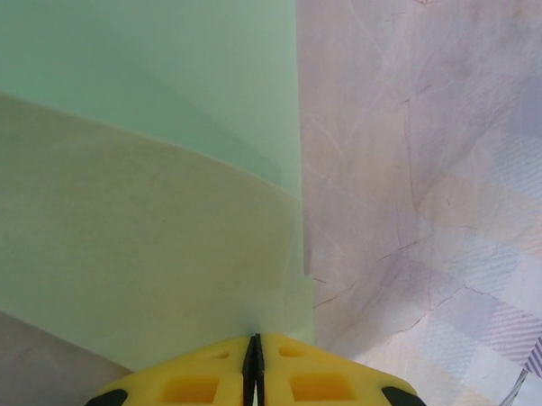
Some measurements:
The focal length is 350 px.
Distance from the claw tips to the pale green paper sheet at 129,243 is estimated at 4.9 cm.
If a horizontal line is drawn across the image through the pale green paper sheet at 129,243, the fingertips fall below it.
